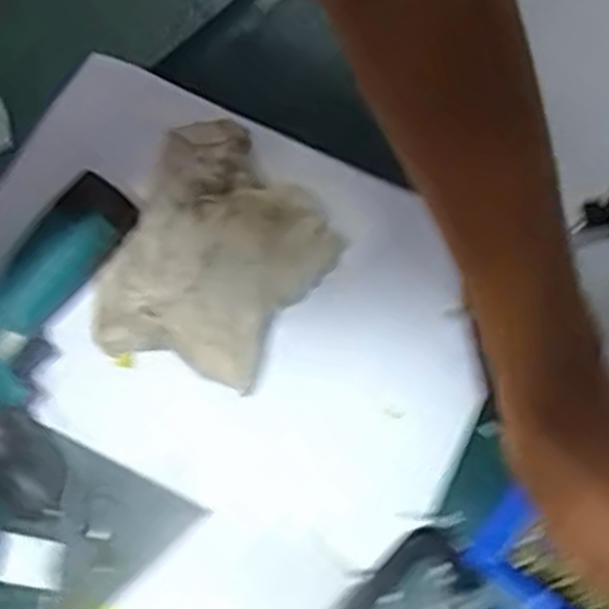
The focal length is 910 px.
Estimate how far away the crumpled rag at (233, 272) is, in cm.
66.8
